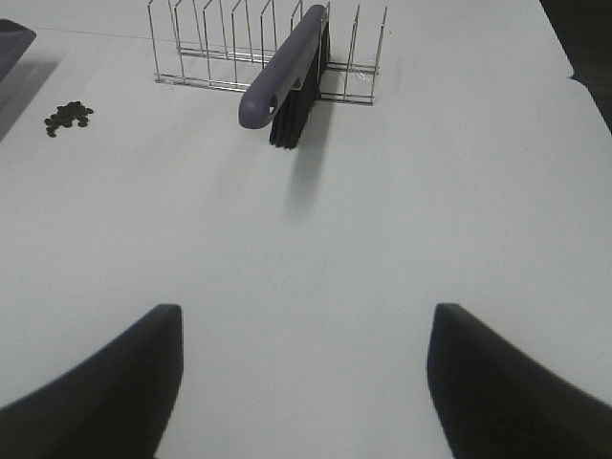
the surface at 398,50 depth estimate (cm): 73.2
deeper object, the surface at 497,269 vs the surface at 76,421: surface at 497,269
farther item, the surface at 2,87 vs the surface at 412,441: surface at 2,87
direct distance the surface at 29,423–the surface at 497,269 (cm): 44.0
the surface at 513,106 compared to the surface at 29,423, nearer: surface at 29,423
